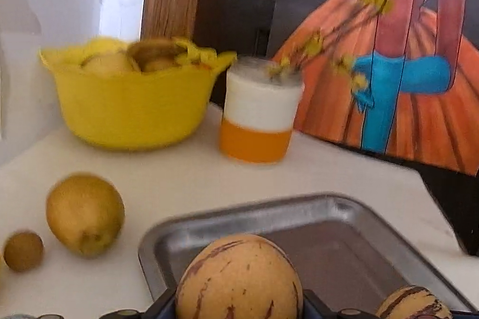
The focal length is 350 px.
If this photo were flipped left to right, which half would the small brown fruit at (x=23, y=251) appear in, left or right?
right
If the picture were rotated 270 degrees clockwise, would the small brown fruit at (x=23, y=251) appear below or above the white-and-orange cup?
below
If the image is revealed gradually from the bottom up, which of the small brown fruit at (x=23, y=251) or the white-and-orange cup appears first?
the small brown fruit
